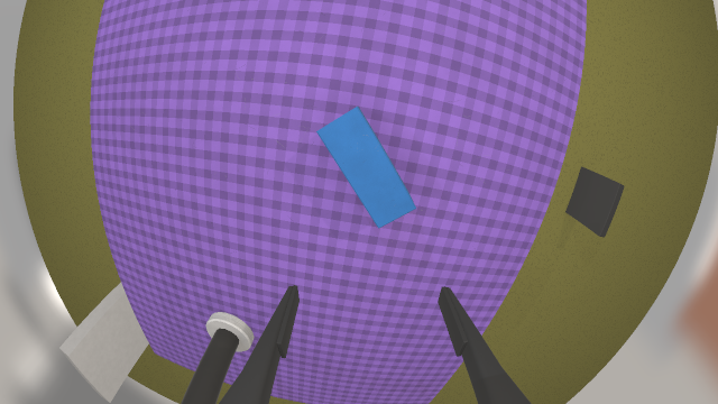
The block located at (367, 167) sits 236 millimetres from the camera.
The point at (360, 127) sits 223 millimetres from the camera.
The point at (328, 260) sits 334 millimetres from the camera.
The point at (461, 258) sits 330 millimetres from the camera.
With respect to the fingers, the point at (328, 260) is located on the left.
Relative to the end effector, the point at (461, 258) falls on the right.
Centering the claw on the point at (360, 127) means moving it 4 millimetres to the left and 77 millimetres up.
